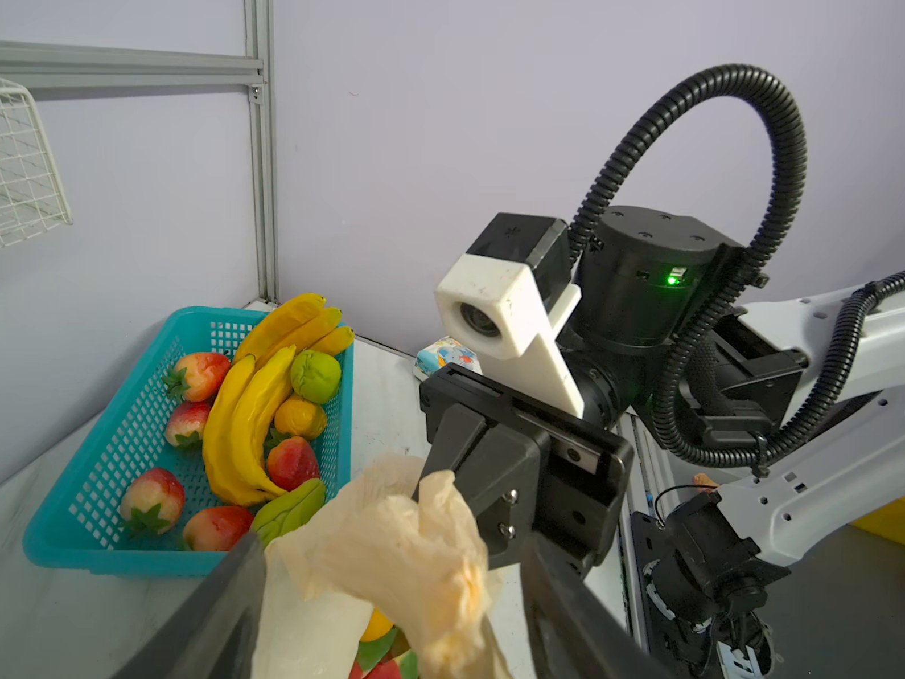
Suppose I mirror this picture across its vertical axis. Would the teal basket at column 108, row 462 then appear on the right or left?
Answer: right
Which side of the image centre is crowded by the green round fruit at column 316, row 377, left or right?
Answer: left
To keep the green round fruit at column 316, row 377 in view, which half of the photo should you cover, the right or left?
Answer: right
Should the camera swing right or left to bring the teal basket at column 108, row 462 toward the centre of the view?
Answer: left
